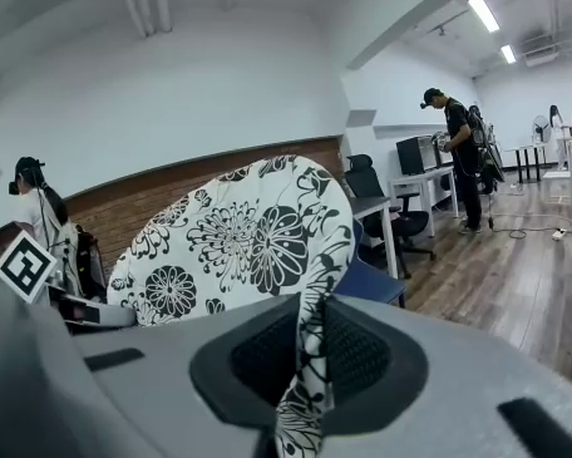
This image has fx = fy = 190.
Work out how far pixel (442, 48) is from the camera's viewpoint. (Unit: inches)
59.5

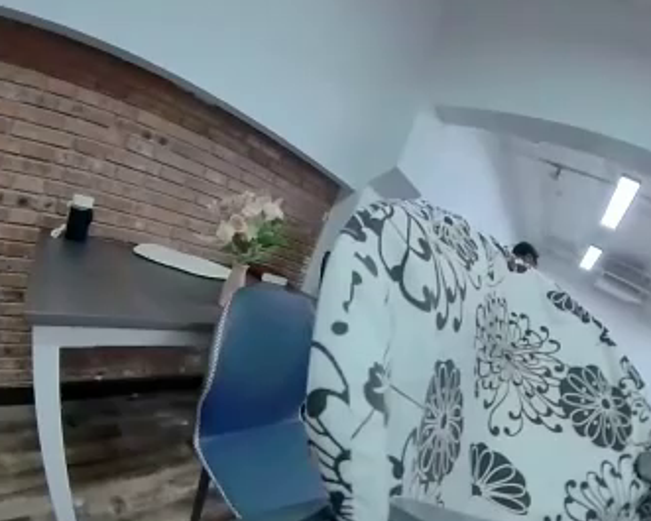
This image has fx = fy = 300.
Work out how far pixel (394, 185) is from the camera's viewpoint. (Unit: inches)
68.2

